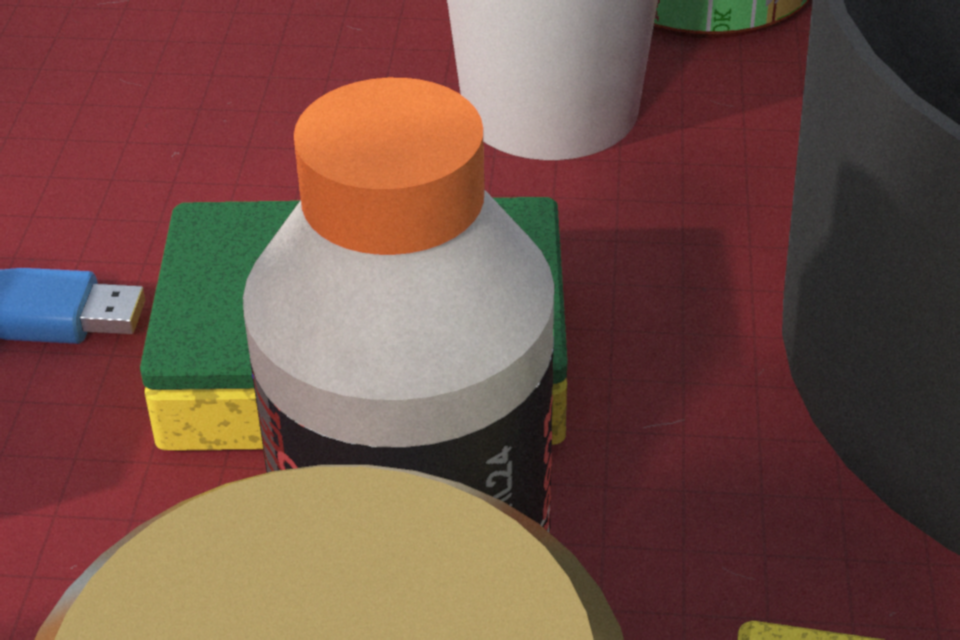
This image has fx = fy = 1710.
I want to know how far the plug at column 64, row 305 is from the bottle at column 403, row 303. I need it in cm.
14.6 centimeters

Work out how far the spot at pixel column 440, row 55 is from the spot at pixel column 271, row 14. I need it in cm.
5.5 centimeters

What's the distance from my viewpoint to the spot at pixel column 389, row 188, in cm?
26.0 centimeters

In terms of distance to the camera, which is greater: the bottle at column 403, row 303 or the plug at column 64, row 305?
The plug

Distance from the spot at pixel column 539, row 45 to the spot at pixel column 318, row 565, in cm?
25.1 centimeters

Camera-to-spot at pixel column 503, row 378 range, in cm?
28.0 centimeters

